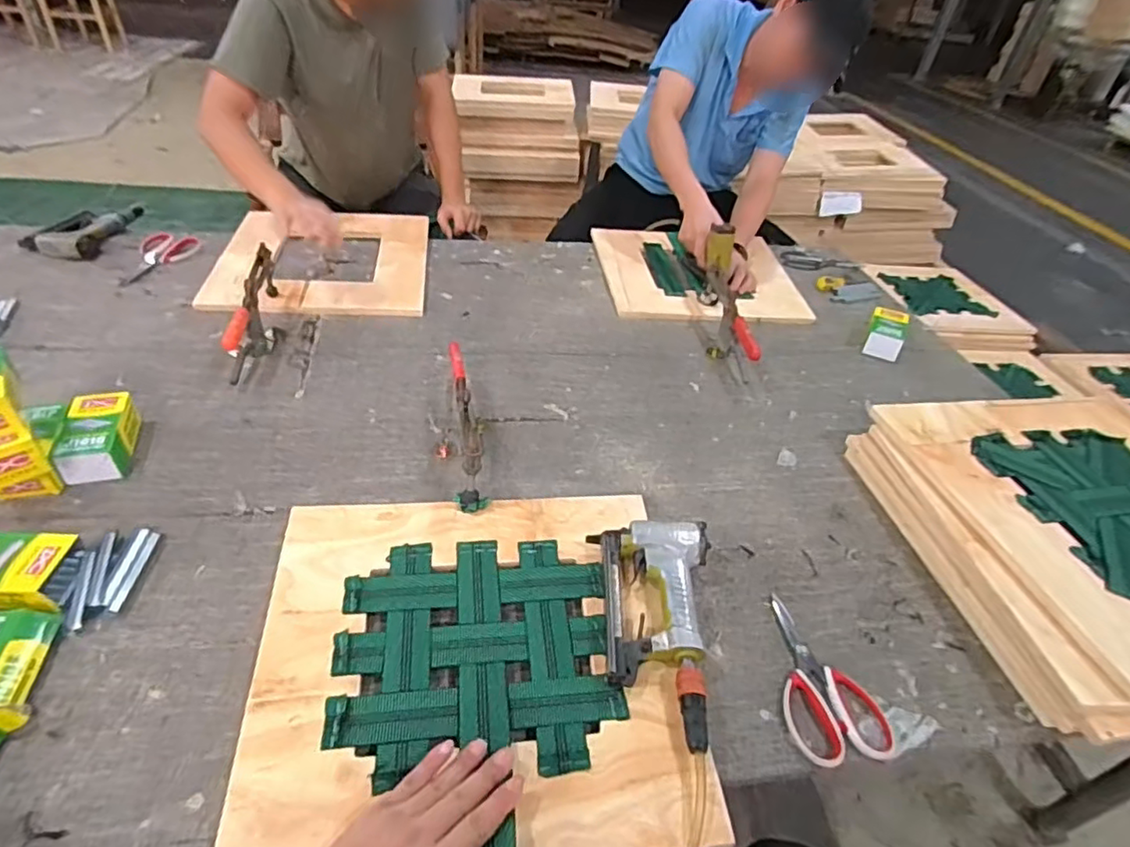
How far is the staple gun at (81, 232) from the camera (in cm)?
125.5
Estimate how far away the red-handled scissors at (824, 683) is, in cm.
65.1
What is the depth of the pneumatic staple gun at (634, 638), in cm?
65.0
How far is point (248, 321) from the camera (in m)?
1.002
